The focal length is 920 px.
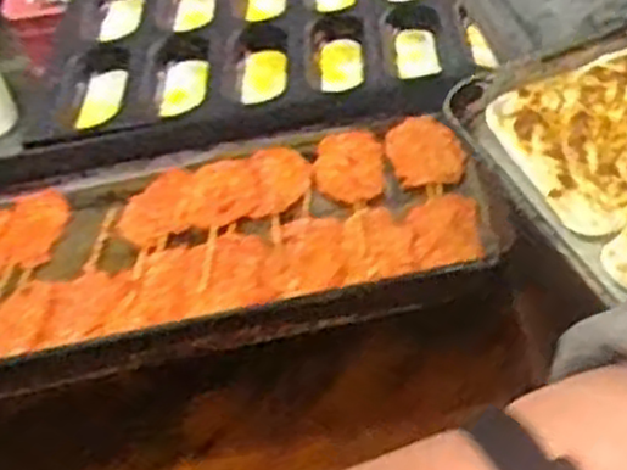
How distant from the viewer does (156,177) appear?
110.6cm

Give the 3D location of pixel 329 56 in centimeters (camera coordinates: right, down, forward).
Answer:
(2.8, -23.0, 124.1)

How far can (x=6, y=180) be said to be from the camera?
1.144 m

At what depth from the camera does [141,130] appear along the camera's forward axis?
45.79 inches

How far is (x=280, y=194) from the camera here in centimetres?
102.3

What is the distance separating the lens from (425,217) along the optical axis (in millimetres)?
881

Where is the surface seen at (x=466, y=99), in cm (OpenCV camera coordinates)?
(12.3, -10.9, 73.5)

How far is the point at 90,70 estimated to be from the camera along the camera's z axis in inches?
51.15

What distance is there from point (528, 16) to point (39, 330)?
20.00 inches

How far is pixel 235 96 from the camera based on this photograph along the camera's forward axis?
119.8 centimetres

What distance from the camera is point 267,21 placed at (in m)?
1.334

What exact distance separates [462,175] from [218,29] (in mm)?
473

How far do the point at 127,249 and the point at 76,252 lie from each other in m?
0.051

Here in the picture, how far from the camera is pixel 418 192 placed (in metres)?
0.942

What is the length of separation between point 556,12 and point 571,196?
0.884 ft

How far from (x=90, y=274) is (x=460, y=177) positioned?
36.6 cm

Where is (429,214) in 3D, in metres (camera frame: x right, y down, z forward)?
(0.110, -0.019, 0.877)
